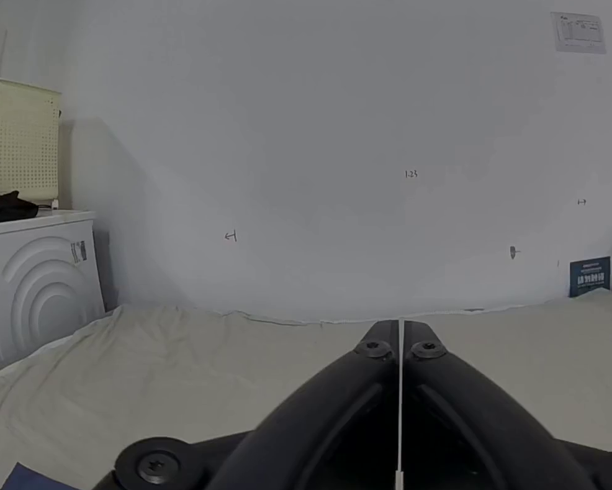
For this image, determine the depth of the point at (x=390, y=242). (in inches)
44.7
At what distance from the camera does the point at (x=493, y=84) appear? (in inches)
37.4
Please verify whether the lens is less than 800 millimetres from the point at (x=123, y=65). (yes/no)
no
